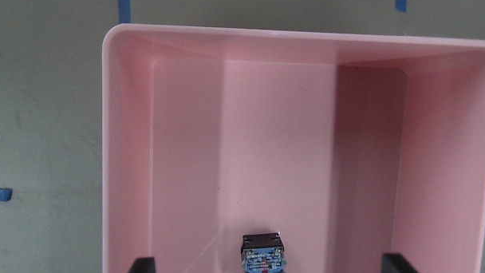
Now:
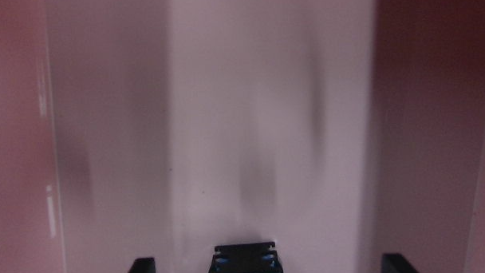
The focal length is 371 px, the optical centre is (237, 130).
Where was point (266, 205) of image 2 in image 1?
[274, 210]
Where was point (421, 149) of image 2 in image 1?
[362, 179]
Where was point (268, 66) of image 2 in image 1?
[276, 131]
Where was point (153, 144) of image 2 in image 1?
[209, 173]
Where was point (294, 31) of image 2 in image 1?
[291, 112]
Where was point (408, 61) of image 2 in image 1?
[353, 129]
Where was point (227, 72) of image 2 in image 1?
[253, 133]
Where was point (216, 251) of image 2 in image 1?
[244, 238]
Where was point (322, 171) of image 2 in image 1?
[306, 190]
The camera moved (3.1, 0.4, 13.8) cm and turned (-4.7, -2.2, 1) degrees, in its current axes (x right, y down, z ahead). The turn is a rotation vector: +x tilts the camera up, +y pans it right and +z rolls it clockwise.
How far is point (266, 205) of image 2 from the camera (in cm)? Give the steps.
Same point in image 1: (274, 210)
Lens distortion: small
Without the rotation = (274, 210) rotated by (4.7, 2.2, -1) degrees = (289, 178)
Shift in y = 178 - 205 = -27 px
Pixels from centre = 178 - 130 = 48 px
Depth = (focal length × move down - pixels from centre × move ahead) / shift = (371 × 0.4 - 48 × 13.8) / (-27) = (148.4 - 662.4) / (-27) = -514 / (-27) = 19.0 cm
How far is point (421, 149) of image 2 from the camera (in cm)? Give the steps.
Same point in image 1: (362, 179)
Lens distortion: small
Without the rotation = (362, 179) rotated by (4.7, 2.2, -1) degrees = (378, 146)
Shift in x = 378 - 421 = -43 px
Pixels from centre = 378 - 237 = 141 px
Depth = (focal length × move right - pixels from centre × move ahead) / shift = (371 × 3.1 - 141 × 13.8) / (-43) = (1150.1 - 1945.8) / (-43) = -795.7 / (-43) = 18.5 cm
